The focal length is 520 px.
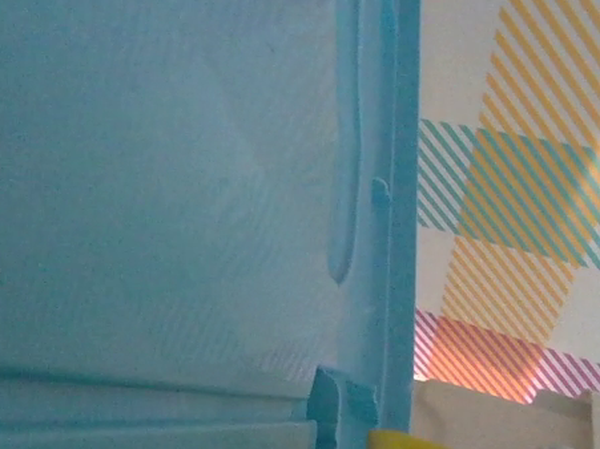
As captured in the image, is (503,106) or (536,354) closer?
(503,106)

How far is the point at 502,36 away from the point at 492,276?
0.179 m

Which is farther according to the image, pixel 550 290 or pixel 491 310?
pixel 491 310

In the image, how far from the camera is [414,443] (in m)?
0.080

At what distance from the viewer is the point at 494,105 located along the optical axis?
0.330 meters

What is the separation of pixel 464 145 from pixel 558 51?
0.257 ft

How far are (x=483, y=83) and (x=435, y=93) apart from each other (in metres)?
0.030

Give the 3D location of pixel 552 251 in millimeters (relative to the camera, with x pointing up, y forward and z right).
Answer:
(-19, 366, 177)

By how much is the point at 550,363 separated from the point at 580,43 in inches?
10.05

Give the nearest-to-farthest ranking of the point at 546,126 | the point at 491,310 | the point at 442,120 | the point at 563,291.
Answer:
the point at 546,126
the point at 442,120
the point at 563,291
the point at 491,310

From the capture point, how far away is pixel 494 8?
0.984 ft

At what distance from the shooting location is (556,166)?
33.3cm

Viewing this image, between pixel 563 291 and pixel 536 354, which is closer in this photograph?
pixel 563 291

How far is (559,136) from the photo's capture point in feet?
1.057

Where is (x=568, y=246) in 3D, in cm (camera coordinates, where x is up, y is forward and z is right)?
(-1.5, 35.8, 18.5)

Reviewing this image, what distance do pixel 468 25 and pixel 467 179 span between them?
0.335ft

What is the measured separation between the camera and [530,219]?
36.1cm

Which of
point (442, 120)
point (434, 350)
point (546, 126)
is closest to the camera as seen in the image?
point (546, 126)

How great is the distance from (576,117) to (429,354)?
0.251 meters

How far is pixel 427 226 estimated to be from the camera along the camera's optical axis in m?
0.401

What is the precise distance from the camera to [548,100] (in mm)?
314

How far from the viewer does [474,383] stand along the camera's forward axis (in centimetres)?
47.3

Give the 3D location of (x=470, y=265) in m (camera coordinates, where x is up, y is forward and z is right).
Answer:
(-0.032, 0.404, 0.132)
